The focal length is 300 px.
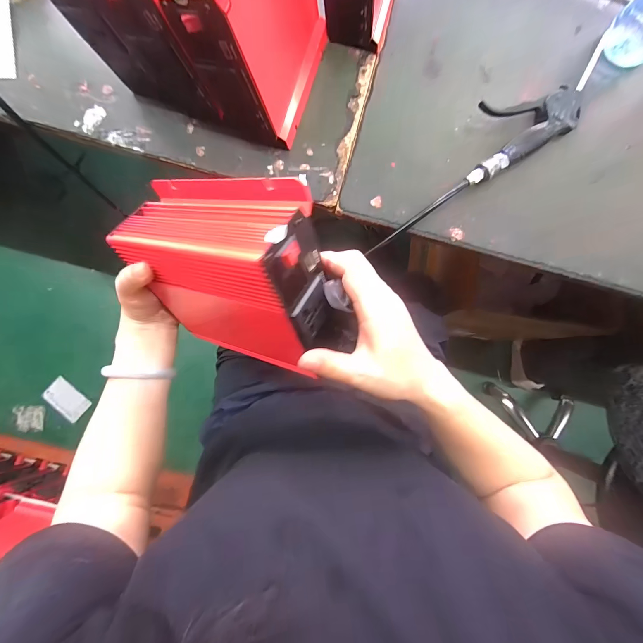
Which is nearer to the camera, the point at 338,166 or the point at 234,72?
the point at 234,72

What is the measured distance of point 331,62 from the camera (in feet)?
1.257

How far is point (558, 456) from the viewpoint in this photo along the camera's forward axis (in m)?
0.902

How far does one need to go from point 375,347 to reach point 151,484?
0.958 ft

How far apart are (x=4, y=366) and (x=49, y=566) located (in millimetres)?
1270

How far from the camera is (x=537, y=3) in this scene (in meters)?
0.402

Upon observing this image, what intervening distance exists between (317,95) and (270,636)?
1.613ft

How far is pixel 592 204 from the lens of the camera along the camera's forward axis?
1.249 ft

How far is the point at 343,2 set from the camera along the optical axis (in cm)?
34.9

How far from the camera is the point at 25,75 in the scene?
35.9 cm

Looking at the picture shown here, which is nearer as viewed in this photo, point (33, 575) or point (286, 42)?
point (33, 575)

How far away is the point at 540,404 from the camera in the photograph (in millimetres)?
1120

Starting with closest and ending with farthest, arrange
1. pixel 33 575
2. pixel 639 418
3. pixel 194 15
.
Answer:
pixel 33 575
pixel 194 15
pixel 639 418

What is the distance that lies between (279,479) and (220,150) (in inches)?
14.60

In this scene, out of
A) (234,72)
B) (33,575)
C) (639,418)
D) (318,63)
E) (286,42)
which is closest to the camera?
(33,575)

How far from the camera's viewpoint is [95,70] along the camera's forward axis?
1.194 feet

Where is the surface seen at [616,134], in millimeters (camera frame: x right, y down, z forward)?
(387, -245, 394)

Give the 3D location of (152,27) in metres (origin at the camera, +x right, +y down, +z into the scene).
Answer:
(-0.146, -0.255, 0.261)

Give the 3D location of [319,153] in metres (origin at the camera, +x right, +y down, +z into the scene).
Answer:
(-0.002, -0.209, 0.374)

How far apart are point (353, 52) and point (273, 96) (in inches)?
5.34

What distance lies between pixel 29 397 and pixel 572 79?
5.328 feet

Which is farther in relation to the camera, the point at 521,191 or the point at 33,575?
the point at 521,191

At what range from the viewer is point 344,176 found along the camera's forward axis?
1.232ft
